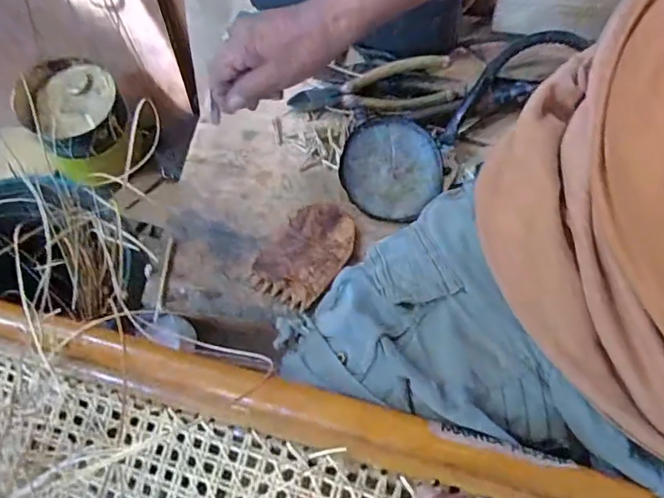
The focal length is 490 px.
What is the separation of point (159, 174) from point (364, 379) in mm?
698

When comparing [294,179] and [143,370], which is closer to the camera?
[143,370]

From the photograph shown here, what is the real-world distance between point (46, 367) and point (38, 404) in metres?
0.026

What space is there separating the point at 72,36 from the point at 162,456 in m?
0.838

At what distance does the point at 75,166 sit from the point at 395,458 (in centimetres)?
78.1

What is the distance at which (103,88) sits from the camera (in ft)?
2.679

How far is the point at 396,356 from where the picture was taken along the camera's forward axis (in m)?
0.329

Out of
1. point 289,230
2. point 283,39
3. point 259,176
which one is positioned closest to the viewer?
point 283,39

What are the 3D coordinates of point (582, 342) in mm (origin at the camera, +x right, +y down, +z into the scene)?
(151, 56, 303)

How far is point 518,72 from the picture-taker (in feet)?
1.686

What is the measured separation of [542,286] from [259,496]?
22.7 cm

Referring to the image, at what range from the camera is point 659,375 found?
0.925ft

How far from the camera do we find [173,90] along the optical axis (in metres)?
0.925

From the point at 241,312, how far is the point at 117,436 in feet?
0.476

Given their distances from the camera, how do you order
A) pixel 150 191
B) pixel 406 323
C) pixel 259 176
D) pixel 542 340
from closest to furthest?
pixel 542 340, pixel 406 323, pixel 259 176, pixel 150 191

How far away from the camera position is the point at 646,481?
0.976 feet

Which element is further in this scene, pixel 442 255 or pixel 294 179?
pixel 294 179

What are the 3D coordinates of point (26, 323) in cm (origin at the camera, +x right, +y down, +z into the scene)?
(-23.7, 5.8, 37.3)

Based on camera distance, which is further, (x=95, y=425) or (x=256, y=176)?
(x=256, y=176)

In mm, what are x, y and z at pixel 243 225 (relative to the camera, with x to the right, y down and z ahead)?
(-87, -23, 481)

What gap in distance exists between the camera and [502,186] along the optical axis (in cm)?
32.6

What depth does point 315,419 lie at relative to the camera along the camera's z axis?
0.330 metres

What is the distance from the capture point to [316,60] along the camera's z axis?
0.385 metres
